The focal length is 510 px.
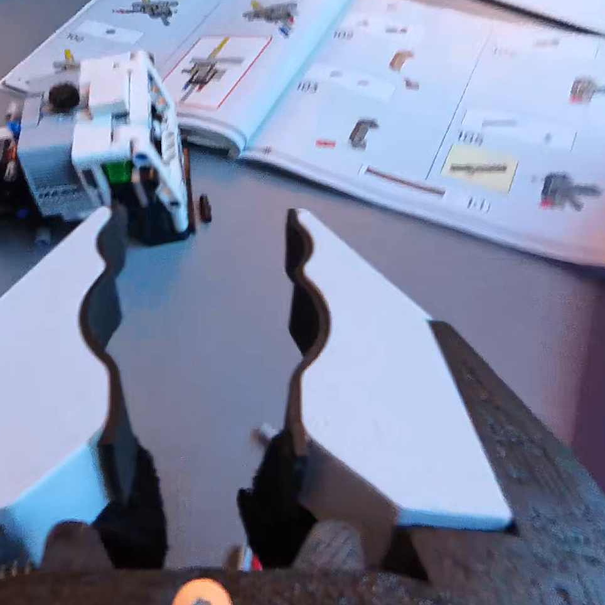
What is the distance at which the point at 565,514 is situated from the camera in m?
0.071

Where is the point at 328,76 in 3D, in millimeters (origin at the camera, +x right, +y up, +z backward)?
(12, 138, -304)

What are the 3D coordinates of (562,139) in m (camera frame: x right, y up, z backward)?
(0.130, 0.087, -0.289)

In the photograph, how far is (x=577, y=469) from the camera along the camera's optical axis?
7.7cm

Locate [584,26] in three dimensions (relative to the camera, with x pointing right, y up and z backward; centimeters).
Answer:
(16.8, 17.3, -33.9)

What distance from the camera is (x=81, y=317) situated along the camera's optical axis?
87 mm

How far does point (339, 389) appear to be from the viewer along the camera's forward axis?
8.2 centimetres

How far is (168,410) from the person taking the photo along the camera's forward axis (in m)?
0.204

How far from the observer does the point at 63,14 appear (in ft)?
1.141

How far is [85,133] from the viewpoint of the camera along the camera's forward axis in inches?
7.63

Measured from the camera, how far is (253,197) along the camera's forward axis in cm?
26.4

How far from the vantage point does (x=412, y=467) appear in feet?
0.240
